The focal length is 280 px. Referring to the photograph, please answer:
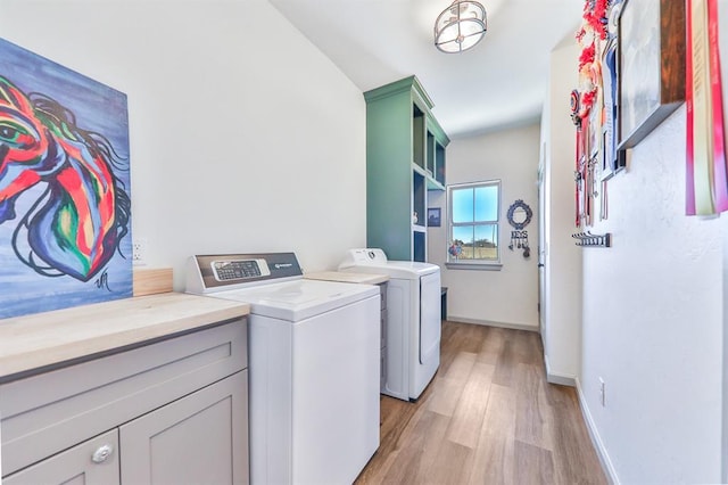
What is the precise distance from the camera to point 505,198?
12.2ft

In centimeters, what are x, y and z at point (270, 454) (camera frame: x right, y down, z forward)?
(-35, 78, 102)

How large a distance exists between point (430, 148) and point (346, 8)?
79.5 inches

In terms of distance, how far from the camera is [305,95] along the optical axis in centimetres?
207

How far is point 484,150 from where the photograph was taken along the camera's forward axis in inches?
151

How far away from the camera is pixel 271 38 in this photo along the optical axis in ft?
5.89

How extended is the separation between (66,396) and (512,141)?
4.37 meters

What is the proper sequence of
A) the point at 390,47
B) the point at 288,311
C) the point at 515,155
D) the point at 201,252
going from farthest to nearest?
the point at 515,155
the point at 390,47
the point at 201,252
the point at 288,311

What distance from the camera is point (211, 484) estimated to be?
0.93 meters

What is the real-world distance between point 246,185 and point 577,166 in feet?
7.59

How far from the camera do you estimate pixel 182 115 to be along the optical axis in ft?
4.36

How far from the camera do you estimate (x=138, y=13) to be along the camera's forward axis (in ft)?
3.84

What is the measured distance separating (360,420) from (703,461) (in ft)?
3.67

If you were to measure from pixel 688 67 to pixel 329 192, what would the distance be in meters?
1.98

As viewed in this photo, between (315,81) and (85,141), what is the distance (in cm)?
161

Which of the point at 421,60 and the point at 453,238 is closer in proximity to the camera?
the point at 421,60

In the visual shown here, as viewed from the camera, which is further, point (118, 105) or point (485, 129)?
point (485, 129)

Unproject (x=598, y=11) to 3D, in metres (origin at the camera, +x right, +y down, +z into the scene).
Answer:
(1.07, -1.05, 1.26)

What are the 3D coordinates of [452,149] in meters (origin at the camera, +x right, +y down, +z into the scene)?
(1.30, -1.37, 4.07)

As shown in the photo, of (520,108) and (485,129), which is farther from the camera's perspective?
(485,129)

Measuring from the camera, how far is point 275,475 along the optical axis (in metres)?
1.01

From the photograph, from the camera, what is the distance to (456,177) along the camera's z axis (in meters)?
4.05

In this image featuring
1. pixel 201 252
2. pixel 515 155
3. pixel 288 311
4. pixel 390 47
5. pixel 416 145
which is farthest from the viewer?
pixel 515 155
